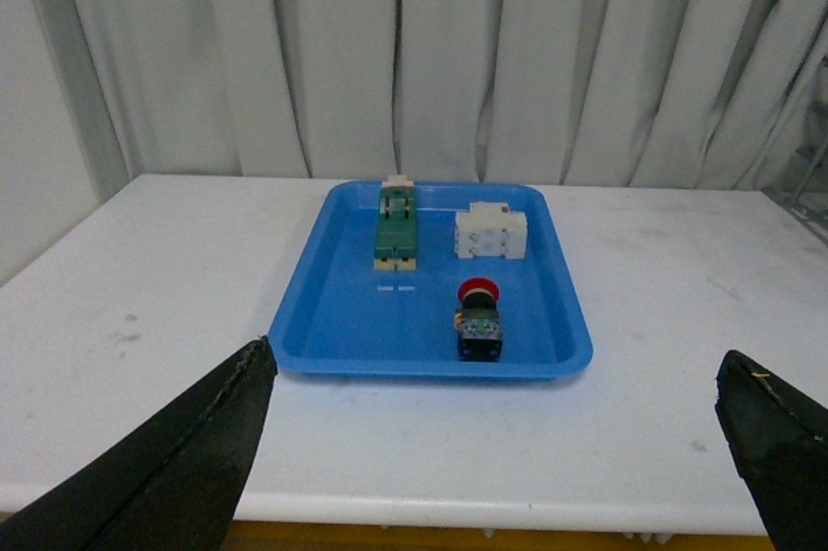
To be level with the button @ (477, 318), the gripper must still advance 11 in.
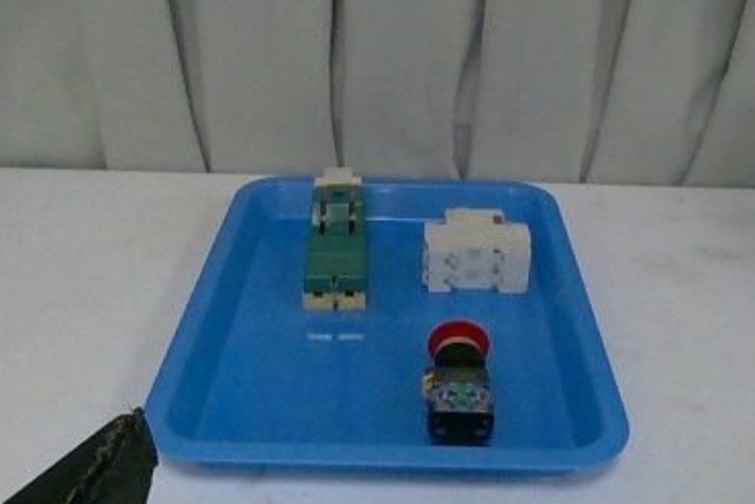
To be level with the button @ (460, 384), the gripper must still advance 11 in.
